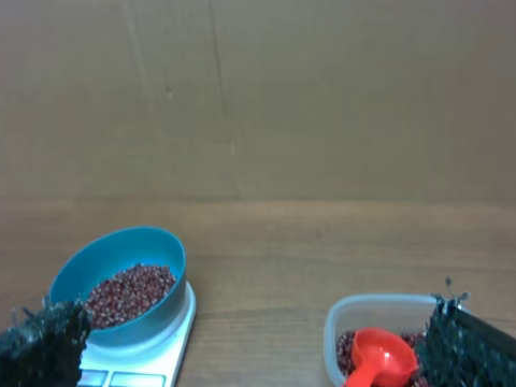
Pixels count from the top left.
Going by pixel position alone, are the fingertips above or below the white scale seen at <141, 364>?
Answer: Above
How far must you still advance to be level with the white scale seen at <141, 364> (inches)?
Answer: About 9 in
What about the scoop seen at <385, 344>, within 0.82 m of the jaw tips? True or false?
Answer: True
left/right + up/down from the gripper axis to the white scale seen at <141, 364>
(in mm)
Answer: 144 mm left, then 287 mm down
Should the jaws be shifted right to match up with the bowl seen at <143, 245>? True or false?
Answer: False
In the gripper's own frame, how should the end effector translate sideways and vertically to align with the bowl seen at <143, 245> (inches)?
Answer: 7 in left, then 8 in down
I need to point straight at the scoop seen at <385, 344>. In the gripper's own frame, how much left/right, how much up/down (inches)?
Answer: 5 in right, then 10 in down
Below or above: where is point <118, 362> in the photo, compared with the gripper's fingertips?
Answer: Below
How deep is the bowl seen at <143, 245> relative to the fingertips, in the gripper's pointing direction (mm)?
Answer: About 356 mm
